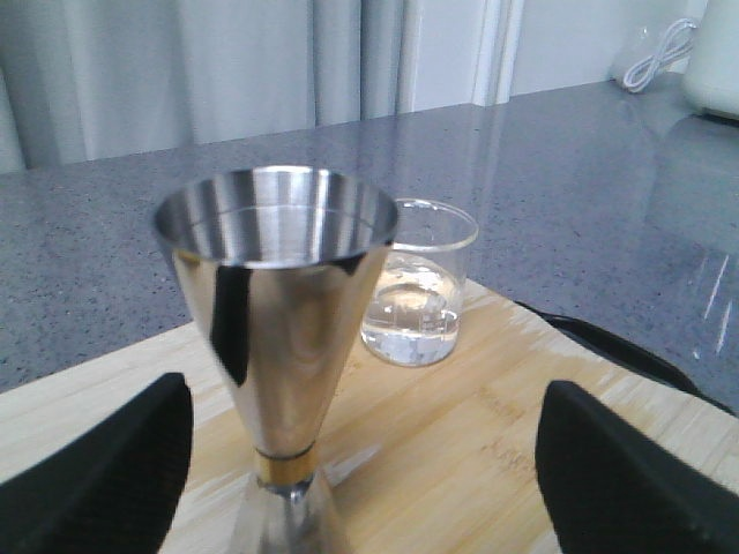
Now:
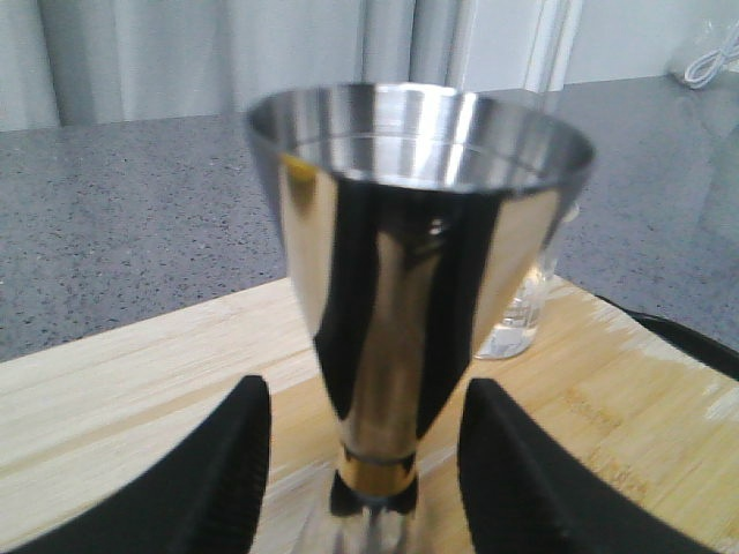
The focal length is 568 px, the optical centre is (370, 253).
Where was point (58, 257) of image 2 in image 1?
[29, 299]
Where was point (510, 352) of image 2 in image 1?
[431, 359]
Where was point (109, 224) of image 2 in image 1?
[75, 264]
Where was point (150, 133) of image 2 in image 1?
[112, 170]
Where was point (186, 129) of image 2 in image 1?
[147, 164]
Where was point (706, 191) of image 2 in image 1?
[632, 194]
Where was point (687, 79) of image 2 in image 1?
[626, 83]
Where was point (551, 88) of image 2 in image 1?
[498, 100]
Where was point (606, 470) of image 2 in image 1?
[506, 454]
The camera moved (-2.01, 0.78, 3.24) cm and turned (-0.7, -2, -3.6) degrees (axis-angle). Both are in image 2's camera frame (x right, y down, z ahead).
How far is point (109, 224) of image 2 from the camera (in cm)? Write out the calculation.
Same point in image 1: (75, 264)
Lens distortion: small
Corrected for the turn = (75, 264) rotated by (0.7, 2, 3.6) degrees = (100, 239)
Disparity in y = 239 − 224 = 15 px
Pixels from centre = 239 − 253 = -14 px
Depth = (focal length × move down − pixels from centre × move ahead) / disparity = (568 × 0.78 − (-14) × 3.24) / 15 = (443.04 − (-45.36)) / 15 = 488.4 / 15 = 32.6 cm
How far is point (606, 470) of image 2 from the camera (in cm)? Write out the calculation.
Same point in image 1: (506, 454)
Lens distortion: small
Corrected for the turn = (506, 454) rotated by (0.7, 2, 3.6) degrees = (514, 457)
Disparity in x = 514 − 606 = -92 px
Pixels from centre = 514 − 370 = 144 px
Depth = (focal length × move right − pixels from centre × move ahead) / disparity = (568 × (-2.01) − 144 × 3.24) / (-92) = (-1141.68 − 466.56) / (-92) = -1608.24 / (-92) = 17.5 cm
